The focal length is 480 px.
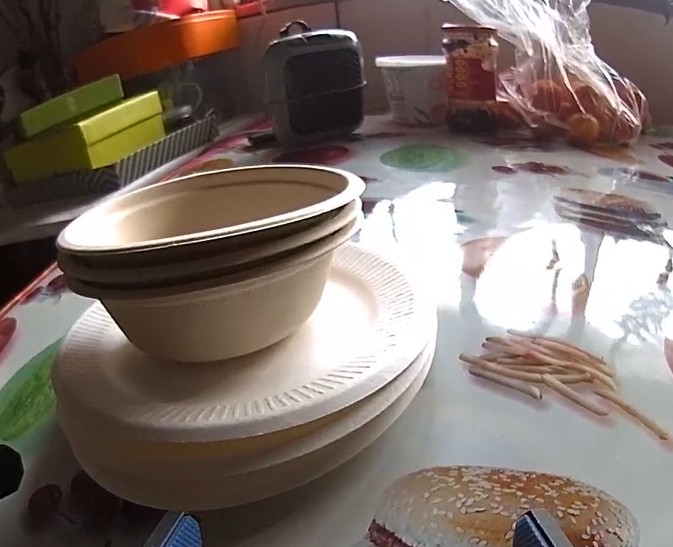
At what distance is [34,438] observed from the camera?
0.641 feet

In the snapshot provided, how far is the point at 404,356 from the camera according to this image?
0.171 meters

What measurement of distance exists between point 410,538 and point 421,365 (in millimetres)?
66

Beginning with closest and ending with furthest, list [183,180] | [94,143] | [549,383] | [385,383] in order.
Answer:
[385,383]
[549,383]
[183,180]
[94,143]

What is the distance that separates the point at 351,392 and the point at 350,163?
1.145ft

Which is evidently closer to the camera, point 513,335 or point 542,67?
point 513,335

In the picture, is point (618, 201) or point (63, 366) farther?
point (618, 201)

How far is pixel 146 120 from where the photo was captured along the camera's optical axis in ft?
2.117

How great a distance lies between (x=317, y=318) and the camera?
0.732ft

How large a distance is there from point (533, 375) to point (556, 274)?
0.291 feet

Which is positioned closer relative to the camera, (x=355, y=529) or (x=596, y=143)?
(x=355, y=529)

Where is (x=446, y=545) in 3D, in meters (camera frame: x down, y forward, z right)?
(0.081, 0.125, 0.034)

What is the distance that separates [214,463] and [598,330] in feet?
0.594

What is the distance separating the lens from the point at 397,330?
19.1cm

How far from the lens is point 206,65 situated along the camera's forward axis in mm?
773

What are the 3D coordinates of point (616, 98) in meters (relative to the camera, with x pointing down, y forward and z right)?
(-0.233, 0.483, 0.326)

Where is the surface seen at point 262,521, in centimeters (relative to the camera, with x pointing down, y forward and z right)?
(8.1, 14.2, -2.5)

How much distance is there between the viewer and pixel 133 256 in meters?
0.141

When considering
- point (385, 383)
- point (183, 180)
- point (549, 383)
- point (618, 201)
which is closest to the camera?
point (385, 383)

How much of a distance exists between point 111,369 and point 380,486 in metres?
0.121

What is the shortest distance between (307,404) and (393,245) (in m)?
0.170

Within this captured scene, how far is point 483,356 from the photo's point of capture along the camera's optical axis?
199mm

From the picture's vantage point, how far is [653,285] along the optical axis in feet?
0.765
